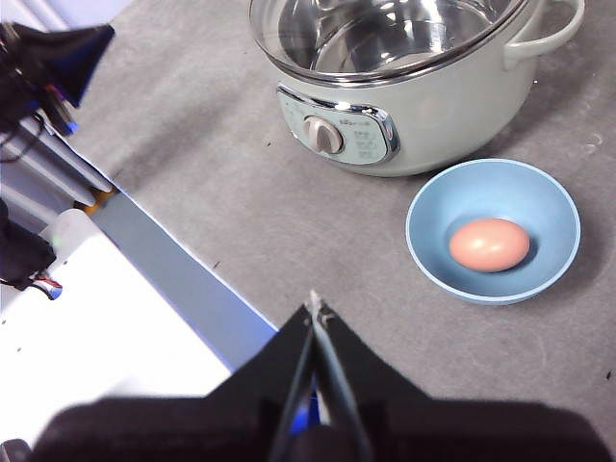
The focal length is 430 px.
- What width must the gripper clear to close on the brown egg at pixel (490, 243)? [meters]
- 0.042 meters
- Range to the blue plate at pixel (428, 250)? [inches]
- 14.1 inches
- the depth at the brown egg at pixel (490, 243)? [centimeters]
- 33.8 centimeters
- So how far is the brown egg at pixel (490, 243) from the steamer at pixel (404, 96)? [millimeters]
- 131 millimeters
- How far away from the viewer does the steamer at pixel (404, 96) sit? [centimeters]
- 32.2 centimeters
